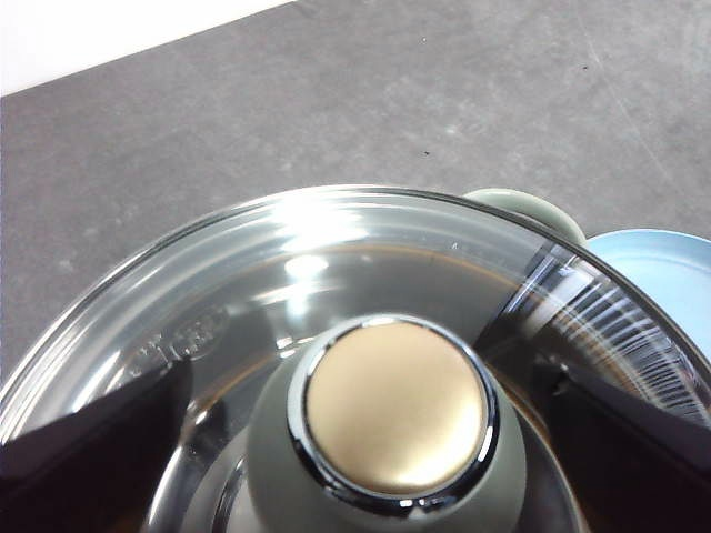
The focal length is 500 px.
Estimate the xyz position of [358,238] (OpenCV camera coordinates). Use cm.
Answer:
(-0.2, -1.3, 22.0)

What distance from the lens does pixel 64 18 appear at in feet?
1.558

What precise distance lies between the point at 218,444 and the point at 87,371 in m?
0.053

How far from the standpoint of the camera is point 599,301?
0.657 feet

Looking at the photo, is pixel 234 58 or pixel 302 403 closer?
pixel 302 403

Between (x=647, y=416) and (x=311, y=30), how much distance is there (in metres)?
0.568

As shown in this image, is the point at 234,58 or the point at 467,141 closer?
the point at 467,141

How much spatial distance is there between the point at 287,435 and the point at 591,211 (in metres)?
0.367

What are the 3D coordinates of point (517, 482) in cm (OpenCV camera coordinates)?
(3.7, 5.2, 12.2)

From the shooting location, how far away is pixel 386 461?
0.106 metres

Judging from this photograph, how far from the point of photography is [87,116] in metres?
0.471

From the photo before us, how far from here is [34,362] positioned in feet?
0.584

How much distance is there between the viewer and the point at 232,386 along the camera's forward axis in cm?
19.5

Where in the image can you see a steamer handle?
[523, 205]

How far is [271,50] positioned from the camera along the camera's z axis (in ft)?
1.777

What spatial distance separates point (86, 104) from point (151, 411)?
471 mm

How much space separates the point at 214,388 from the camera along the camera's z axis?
19.2 centimetres

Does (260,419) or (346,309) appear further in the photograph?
(346,309)
